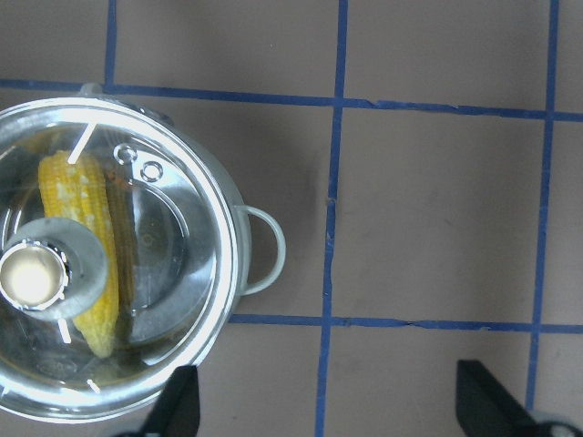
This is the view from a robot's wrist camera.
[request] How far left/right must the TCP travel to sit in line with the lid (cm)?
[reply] 17.1cm to the left
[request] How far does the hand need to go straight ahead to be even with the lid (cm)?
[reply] approx. 22.9cm
